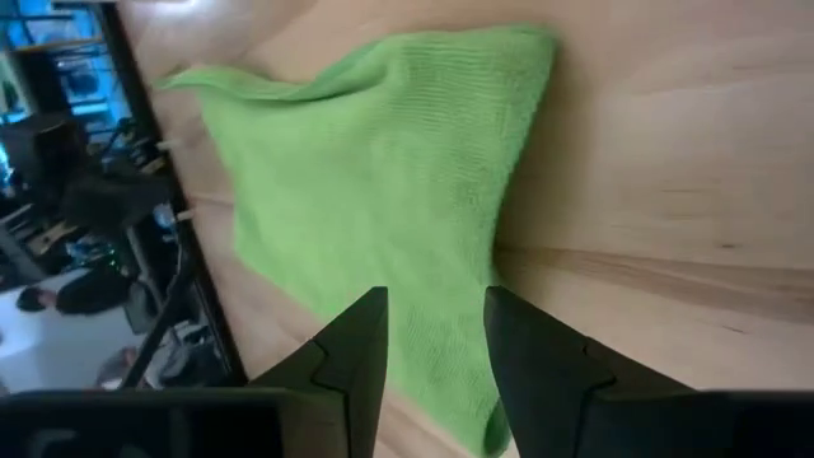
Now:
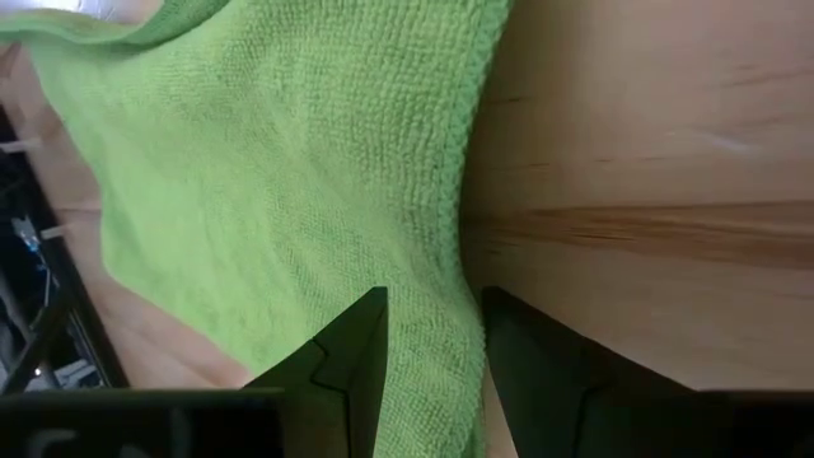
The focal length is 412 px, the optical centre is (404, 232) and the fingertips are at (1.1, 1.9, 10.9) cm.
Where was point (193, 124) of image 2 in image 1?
[320, 164]
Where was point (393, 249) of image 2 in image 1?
[455, 264]
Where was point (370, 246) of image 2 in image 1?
[440, 259]
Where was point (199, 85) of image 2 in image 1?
[327, 142]
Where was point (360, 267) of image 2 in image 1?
[432, 272]
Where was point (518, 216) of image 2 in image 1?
[540, 251]
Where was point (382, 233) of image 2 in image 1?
[449, 252]
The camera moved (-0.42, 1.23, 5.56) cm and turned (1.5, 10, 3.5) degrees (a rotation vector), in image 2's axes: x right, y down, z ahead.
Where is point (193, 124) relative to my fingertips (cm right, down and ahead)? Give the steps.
Match in image 1: (320, 164)
Lens distortion: small
Corrected for the turn = (320, 164) rotated by (-1.5, -10, -3.5) degrees = (238, 179)
Parallax in y = 179 - 124 = 55 px
Pixels from centre = 179 - 232 = -53 px
Depth = (focal length × move down - pixels from centre × move ahead) / parallax = (412 × 1.23 - (-53) × 5.56) / 55 = (506.76 - (-294.68)) / 55 = 801.44 / 55 = 14.6 cm
Right of the camera = (x - centre x) × depth / focal length = (193 - 404) × 14.6 / 412 = -7.5 cm
Down from the camera = (y - centre y) × depth / focal length = (124 - 232) × 14.6 / 412 = -3.8 cm
From the fingertips = (right, down, depth) - fingertips = (-7.5, -3.8, 14.6) - (1.1, 1.9, 10.9) = (-8.6, -5.7, 3.7) cm
Between the fingers? no
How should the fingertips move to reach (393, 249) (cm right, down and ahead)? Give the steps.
Match in image 1: (455, 264)
Lens distortion: small
Corrected for the turn = (455, 264) rotated by (-1.5, -10, -3.5) degrees = (385, 274)
Parallax in y = 274 - 249 = 25 px
Pixels from centre = 274 - 232 = 42 px
Depth = (focal length × move down - pixels from centre × move ahead) / parallax = (412 × 1.23 - 42 × 5.56) / 25 = (506.76 - 233.52) / 25 = 273.24 / 25 = 10.9 cm
Right of the camera = (x - centre x) × depth / focal length = (393 - 404) × 10.9 / 412 = -0.3 cm
Down from the camera = (y - centre y) × depth / focal length = (249 - 232) × 10.9 / 412 = 0.4 cm
From the fingertips = (right, down, depth) - fingertips = (-0.3, 0.4, 10.9) - (1.1, 1.9, 10.9) = (-1.4, -1.5, 0.0) cm
Between the fingers? maybe
